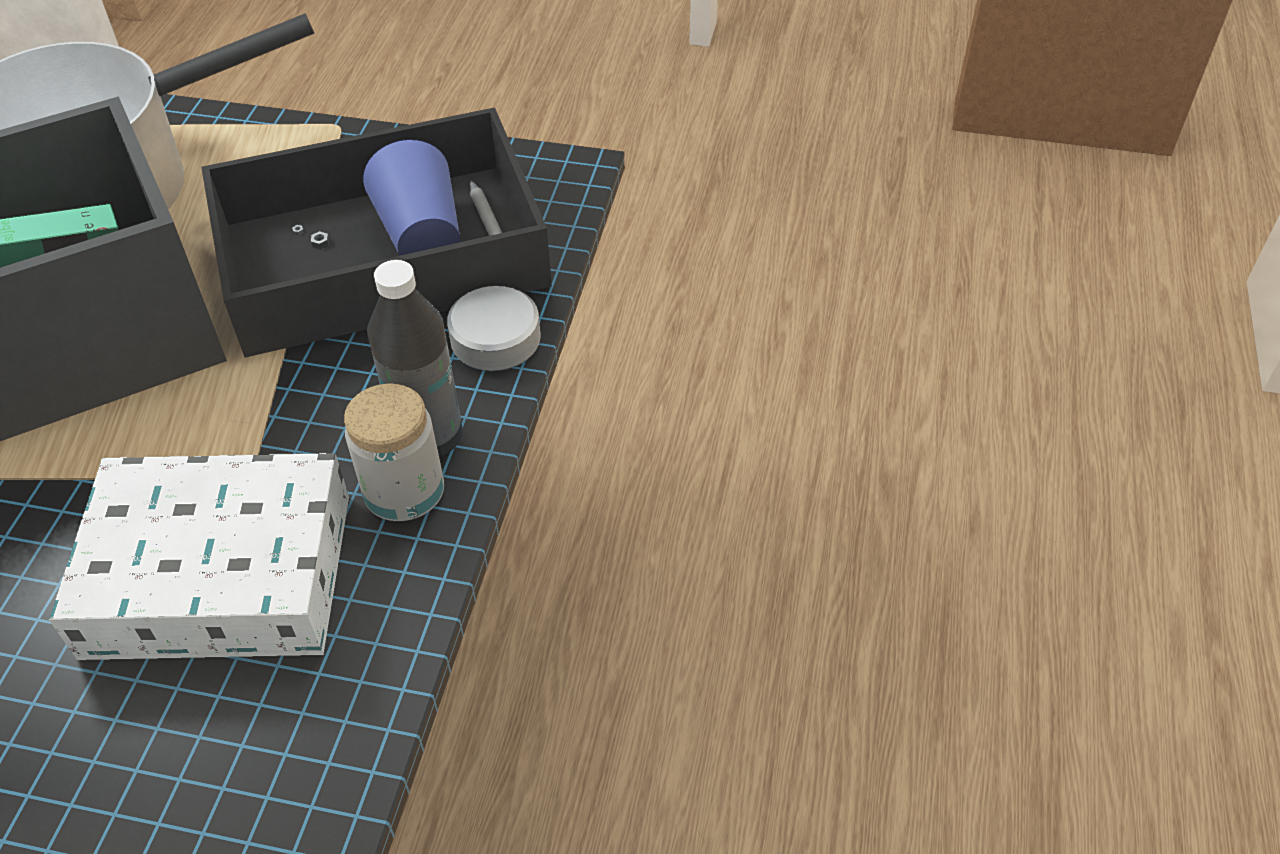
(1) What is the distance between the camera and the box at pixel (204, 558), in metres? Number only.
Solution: 1.0
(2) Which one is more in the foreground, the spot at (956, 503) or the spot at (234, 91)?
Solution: spot at (956, 503)
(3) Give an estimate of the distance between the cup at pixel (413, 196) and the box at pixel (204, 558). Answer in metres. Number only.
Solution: 0.4
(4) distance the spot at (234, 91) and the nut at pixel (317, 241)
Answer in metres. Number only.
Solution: 1.6
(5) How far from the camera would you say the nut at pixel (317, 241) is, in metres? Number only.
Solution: 1.3
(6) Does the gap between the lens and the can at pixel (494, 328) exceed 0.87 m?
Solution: Yes.
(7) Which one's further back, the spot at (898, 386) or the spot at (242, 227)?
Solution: spot at (898, 386)
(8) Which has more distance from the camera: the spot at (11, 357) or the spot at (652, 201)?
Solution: spot at (652, 201)
